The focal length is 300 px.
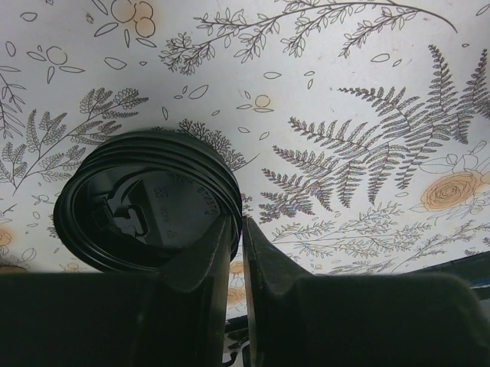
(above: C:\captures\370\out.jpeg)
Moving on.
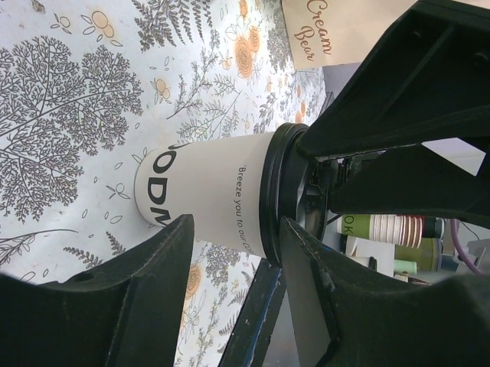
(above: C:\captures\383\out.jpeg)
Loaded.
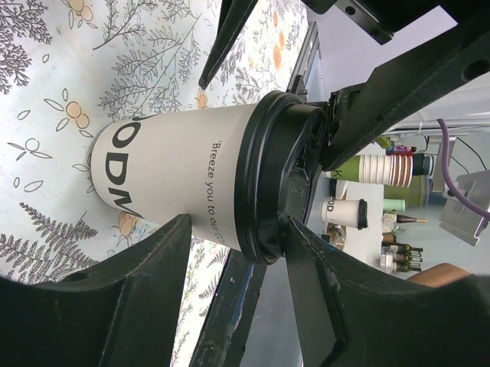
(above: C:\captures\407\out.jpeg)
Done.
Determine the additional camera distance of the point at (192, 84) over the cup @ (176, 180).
Just about 0.128m.

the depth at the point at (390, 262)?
Roughly 2.325m from the viewpoint.

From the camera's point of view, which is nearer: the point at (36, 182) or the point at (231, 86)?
That would be the point at (36, 182).

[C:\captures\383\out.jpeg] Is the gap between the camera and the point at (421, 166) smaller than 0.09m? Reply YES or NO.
NO.

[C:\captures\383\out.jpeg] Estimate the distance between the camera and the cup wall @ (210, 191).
0.173m.

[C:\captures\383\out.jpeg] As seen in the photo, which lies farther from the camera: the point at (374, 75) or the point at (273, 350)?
The point at (273, 350) is further.

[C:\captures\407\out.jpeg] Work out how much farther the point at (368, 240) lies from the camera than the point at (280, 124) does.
Just about 2.303m.

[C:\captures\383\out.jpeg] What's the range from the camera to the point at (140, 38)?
I'd estimate 0.210m.

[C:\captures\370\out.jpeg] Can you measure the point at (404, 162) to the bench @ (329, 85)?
approx 0.081m

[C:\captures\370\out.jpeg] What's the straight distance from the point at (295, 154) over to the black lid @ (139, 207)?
Roughly 0.094m in a straight line.

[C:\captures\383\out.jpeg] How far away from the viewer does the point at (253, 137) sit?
0.179m or so.

